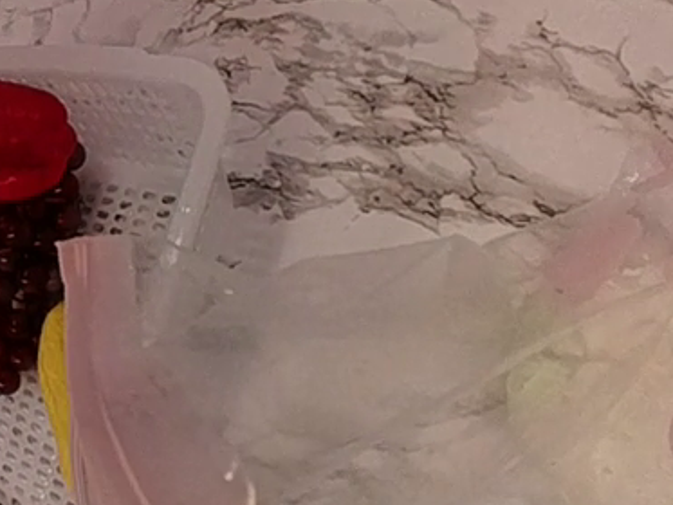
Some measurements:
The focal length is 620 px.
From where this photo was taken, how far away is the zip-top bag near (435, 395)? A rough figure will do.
31 centimeters
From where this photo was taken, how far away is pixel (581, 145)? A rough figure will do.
33 centimeters
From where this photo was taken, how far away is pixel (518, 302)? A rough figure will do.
32 centimeters
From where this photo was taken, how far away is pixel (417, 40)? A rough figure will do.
38 centimeters
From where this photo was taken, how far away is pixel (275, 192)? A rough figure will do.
38 centimeters
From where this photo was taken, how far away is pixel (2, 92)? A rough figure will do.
33 centimeters
